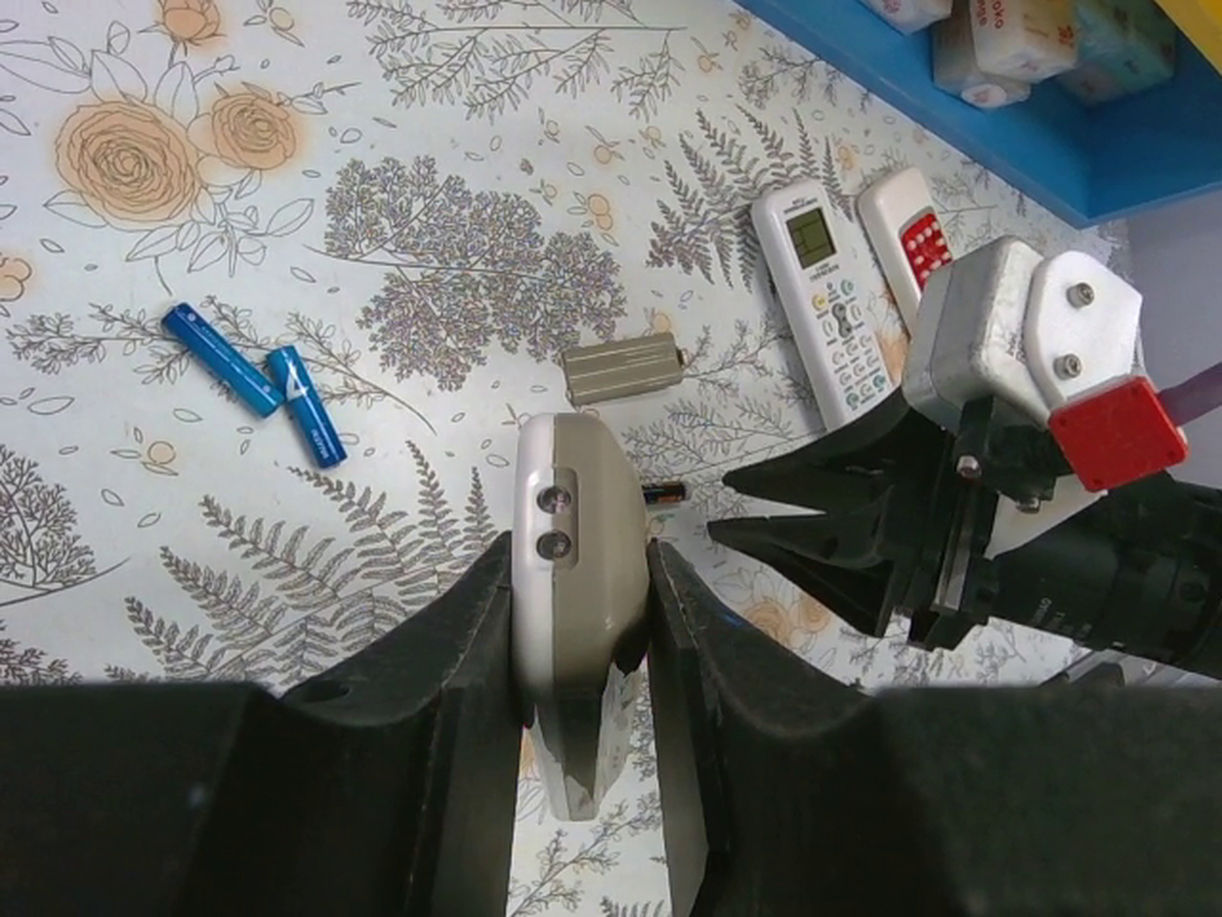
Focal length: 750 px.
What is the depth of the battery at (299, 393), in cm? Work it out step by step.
Actual size ≈ 4.2 cm
Edge pixels: (278, 350), (335, 465)
Size in pixels = √((335 - 278)² + (465 - 350)²) = 128 px
Distance = focal length · actual size / size in pixels = 750 · 4.2 / 128 = 24.6 cm
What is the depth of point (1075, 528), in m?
0.217
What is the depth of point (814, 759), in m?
0.044
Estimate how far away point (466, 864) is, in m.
0.073
